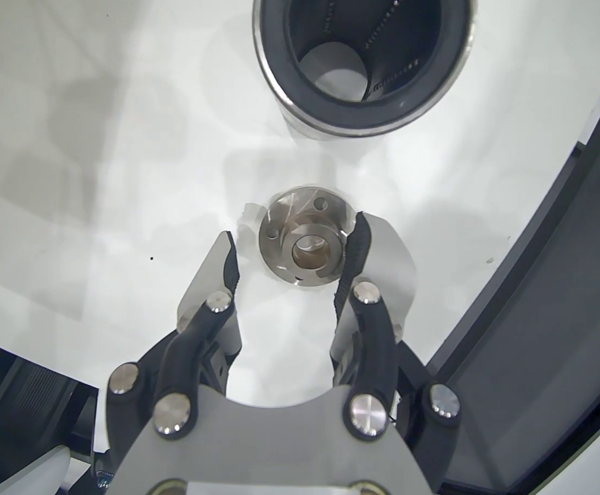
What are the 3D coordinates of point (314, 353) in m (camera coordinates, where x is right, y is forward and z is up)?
(0.008, 0.181, -0.073)

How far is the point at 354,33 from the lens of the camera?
9.9 centimetres

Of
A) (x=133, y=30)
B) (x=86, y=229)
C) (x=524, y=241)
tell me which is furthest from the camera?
(x=524, y=241)

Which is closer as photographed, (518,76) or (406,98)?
(406,98)

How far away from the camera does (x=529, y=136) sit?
0.417 ft

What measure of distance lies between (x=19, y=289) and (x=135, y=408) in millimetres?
188

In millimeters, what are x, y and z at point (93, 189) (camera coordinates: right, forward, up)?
(-120, 138, 33)

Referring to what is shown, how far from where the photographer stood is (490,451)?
50.2 centimetres

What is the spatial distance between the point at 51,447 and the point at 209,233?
748 mm

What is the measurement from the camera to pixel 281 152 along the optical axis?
0.429 ft

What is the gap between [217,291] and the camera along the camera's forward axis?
0.091 m

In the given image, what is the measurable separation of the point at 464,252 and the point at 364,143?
85 millimetres

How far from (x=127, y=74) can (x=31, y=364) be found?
0.760m

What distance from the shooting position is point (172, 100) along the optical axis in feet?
0.396

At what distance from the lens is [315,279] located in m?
0.134

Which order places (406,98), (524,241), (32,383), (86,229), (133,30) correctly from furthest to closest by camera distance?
(32,383) > (524,241) > (86,229) > (133,30) > (406,98)

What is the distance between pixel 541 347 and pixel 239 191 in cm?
54.3

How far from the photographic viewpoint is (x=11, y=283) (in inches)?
6.40

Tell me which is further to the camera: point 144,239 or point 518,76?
point 144,239

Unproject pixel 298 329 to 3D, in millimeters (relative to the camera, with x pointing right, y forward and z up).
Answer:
(-2, 173, -54)

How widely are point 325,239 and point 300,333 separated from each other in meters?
0.080

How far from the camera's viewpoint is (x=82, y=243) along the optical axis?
0.151 m
